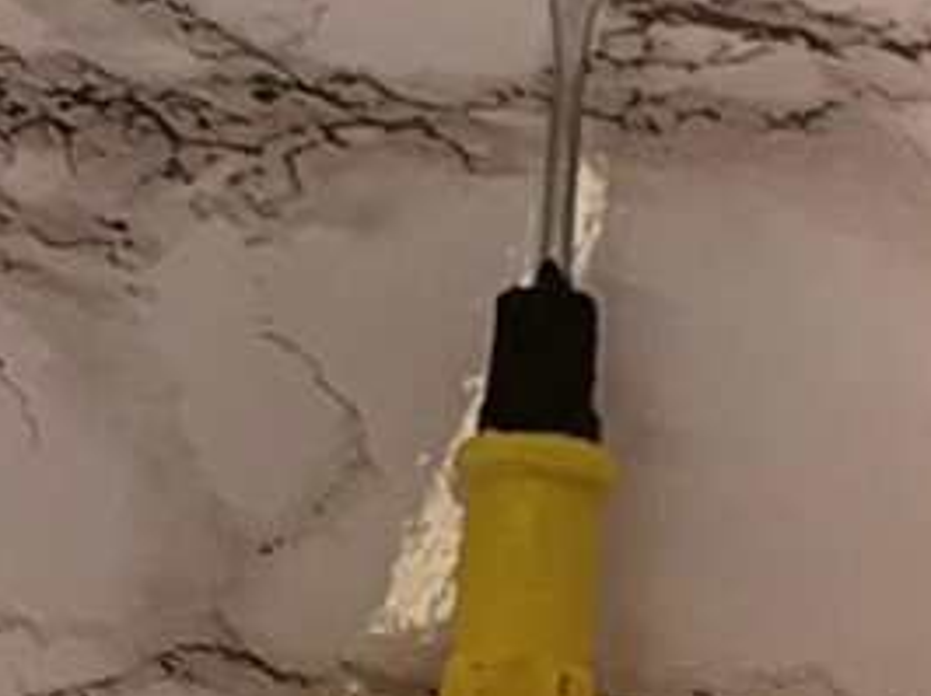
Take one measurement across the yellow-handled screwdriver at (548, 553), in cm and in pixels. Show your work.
Real size ≈ 1.5 cm
Edges: (461, 545), (597, 558)
Size in the image = √((597 − 461)² + (558 − 545)²) = 137 px
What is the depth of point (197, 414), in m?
0.15
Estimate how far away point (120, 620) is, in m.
0.14
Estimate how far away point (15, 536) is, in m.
0.14
